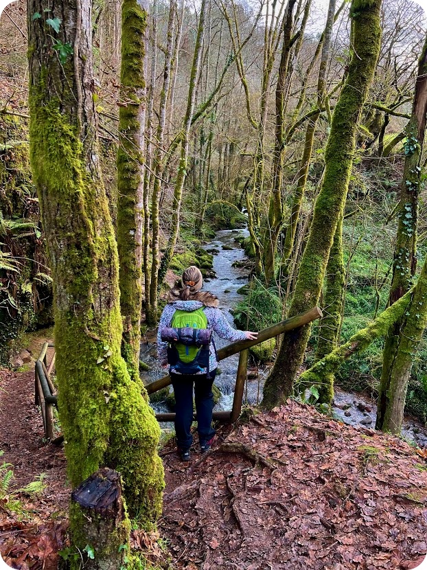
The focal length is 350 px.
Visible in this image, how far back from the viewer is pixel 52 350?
8.54 m

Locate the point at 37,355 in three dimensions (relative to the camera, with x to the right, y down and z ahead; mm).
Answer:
(-4362, 1743, 8617)

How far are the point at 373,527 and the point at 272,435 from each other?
4.62 ft

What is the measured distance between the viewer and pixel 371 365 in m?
9.40

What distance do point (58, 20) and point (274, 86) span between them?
14030 millimetres

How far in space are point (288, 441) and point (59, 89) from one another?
150 inches

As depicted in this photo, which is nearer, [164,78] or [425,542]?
[425,542]

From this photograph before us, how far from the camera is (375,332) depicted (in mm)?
5184

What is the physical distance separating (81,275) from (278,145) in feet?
31.4

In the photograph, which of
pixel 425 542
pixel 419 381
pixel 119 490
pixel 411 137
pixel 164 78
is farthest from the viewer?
pixel 164 78

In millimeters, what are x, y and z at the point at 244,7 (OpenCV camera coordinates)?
(1088, -9672, 12117)

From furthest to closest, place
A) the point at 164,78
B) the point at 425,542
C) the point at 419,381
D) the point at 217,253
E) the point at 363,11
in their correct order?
the point at 217,253 → the point at 164,78 → the point at 419,381 → the point at 363,11 → the point at 425,542

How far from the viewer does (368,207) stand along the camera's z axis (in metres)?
10.2

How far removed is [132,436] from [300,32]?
1021 centimetres

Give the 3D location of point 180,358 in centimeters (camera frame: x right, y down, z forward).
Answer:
(-36, 81, 383)

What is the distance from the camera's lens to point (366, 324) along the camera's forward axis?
10258 mm

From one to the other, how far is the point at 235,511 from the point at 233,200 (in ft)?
82.2

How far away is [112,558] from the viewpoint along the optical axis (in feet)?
6.81

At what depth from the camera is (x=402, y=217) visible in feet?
18.0

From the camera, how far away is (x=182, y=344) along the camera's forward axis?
12.4ft

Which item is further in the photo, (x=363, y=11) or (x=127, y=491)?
(x=363, y=11)

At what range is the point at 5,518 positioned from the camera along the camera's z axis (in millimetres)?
2562

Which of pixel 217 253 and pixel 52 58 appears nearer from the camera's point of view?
pixel 52 58
